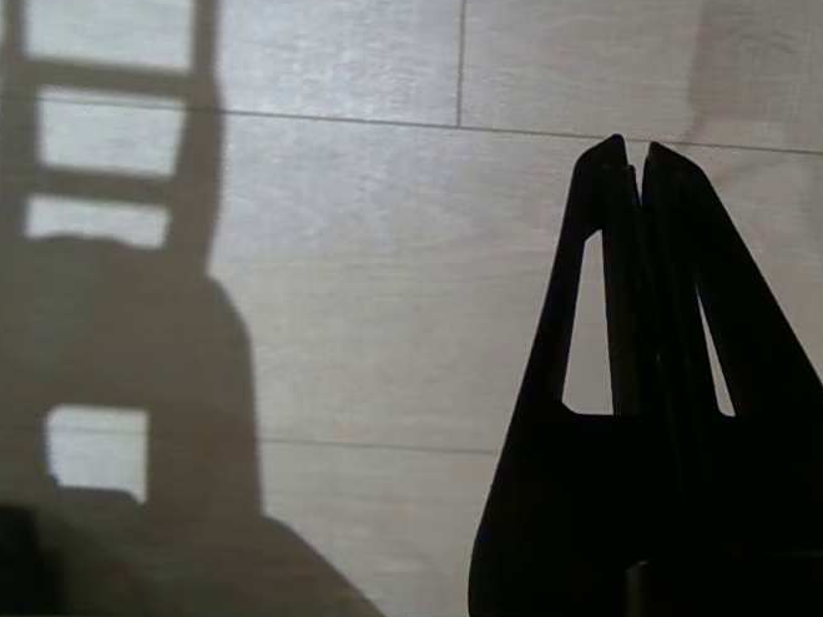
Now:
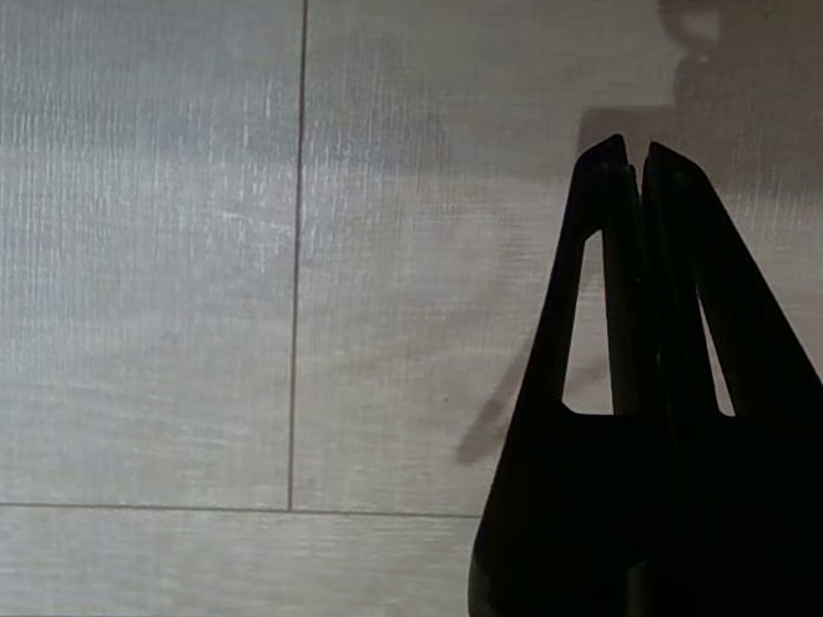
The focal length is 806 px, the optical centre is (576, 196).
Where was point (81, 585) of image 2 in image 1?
[341, 173]
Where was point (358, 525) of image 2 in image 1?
[517, 139]
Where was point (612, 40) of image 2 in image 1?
out of view
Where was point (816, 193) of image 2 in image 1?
out of view
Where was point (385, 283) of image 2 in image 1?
out of view
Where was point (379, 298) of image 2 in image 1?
out of view
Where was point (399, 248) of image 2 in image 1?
out of view
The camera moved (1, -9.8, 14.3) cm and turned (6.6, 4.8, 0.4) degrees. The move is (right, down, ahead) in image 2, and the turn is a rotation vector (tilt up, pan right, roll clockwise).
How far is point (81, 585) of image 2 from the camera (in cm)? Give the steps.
Match in image 1: (341, 173)
Lens distortion: small
Corrected for the turn = (341, 173) rotated by (-6.6, -4.8, -0.4) degrees = (265, 269)
Disparity in y = 269 - 585 = -316 px
Pixels from centre = 269 - 196 = 73 px
Depth = (focal length * move down - pixels from centre * move ahead) / disparity = (806 * (-9.8) - 73 * 14.3) / (-316) = (-7898.8 - 1043.9) / (-316) = -8942.7 / (-316) = 28.3 cm
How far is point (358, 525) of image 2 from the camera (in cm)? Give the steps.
Match in image 1: (517, 139)
Lens distortion: small
Corrected for the turn = (517, 139) rotated by (-6.6, -4.8, -0.4) degrees = (449, 233)
Disparity in y = 233 - 525 = -292 px
Pixels from centre = 233 - 196 = 37 px
Depth = (focal length * move down - pixels from centre * move ahead) / disparity = (806 * (-9.8) - 37 * 14.3) / (-292) = (-7898.8 - 529.1) / (-292) = -8427.9 / (-292) = 28.9 cm
